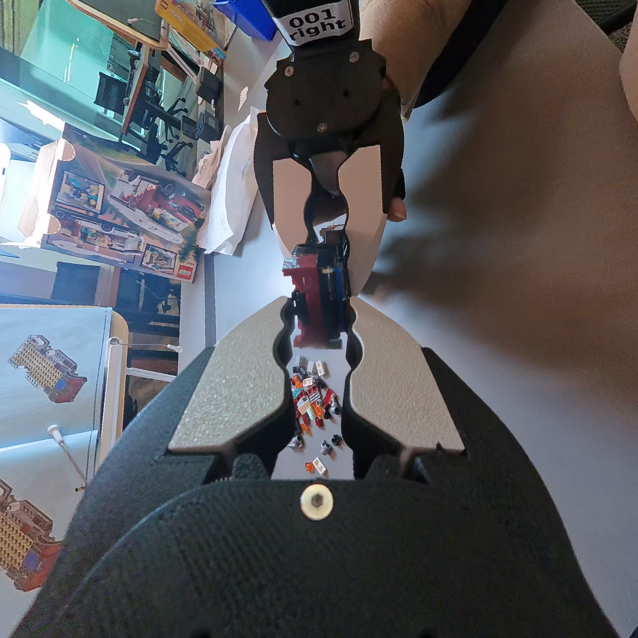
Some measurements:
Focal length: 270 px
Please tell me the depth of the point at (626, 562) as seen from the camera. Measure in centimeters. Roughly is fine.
Its depth is about 14 cm.
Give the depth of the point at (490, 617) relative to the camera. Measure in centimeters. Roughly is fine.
Its depth is about 4 cm.
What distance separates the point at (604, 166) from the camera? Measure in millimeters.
Somewhere near 167 mm.
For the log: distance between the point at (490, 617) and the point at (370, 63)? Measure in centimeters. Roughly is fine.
I'd say 22 cm.
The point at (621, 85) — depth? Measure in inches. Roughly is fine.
It's roughly 7 in from the lens.
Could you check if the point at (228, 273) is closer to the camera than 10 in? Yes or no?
no
